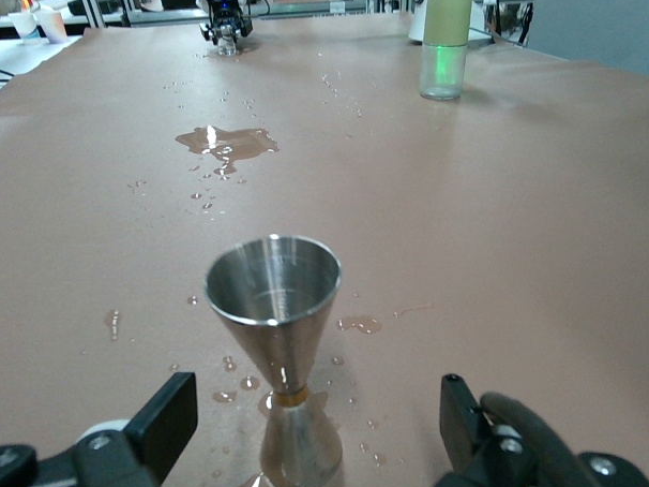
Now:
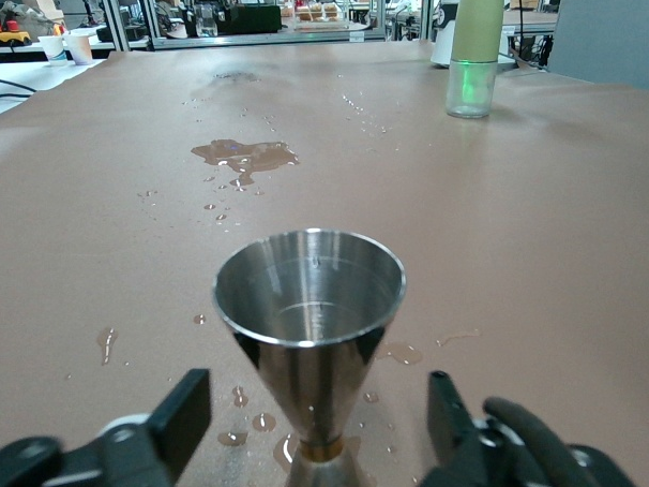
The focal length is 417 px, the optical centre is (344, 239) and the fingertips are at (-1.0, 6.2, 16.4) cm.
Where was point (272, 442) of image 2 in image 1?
[257, 398]
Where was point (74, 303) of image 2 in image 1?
[80, 289]
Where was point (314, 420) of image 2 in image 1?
[285, 377]
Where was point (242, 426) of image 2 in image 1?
[232, 387]
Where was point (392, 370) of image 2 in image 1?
[356, 338]
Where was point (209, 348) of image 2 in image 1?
[202, 324]
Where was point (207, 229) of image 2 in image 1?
[194, 217]
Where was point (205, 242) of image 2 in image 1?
[193, 231]
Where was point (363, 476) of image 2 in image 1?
[328, 421]
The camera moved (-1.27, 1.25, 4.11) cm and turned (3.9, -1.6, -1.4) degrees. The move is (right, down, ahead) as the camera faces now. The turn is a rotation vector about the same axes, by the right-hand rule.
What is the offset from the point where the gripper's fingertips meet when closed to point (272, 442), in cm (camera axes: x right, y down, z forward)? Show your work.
In image 1: (257, 398)
Lens distortion: small
With the camera's turn undone = (257, 398) rotated by (-3.9, 1.6, 1.4) degrees = (262, 428)
Disparity in y = 428 - 442 = -14 px
Pixels from centre = 428 - 239 = 189 px
Depth = (focal length * move down - pixels from centre * move ahead) / disparity = (417 * 1.25 - 189 * 4.11) / (-14) = (521.25 - 776.79) / (-14) = -255.54 / (-14) = 18.3 cm
Right of the camera = (x - centre x) * depth / focal length = (272 - 344) * 18.3 / 417 = -3.2 cm
Down from the camera = (y - centre y) * depth / focal length = (442 - 239) * 18.3 / 417 = 8.9 cm
Offset = (right, down, depth) - fingertips = (-3.2, 8.9, 18.3) - (-1.0, 6.2, 16.4) = (-2.2, 2.7, 1.9) cm
If I closed now, would that point be between the fingertips? no
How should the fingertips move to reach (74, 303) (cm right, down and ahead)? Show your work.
In image 1: (80, 289)
Lens distortion: small
With the camera's turn undone = (80, 289) rotated by (-3.9, 1.6, 1.4) degrees = (92, 311)
Disparity in x = 92 - 74 = 18 px
Pixels from centre = 92 - 344 = -252 px
Depth = (focal length * move right - pixels from centre * move ahead) / disparity = (417 * (-1.27) - (-252) * 4.11) / 18 = (-529.59 - (-1035.72)) / 18 = 506.13 / 18 = 28.1 cm
Right of the camera ≈ -18.5 cm
Down from the camera ≈ 4.4 cm
Offset = (right, down, depth) - fingertips = (-18.5, 4.4, 28.1) - (-1.0, 6.2, 16.4) = (-17.5, -1.8, 11.7) cm
If I closed now, would that point be between the fingertips? no
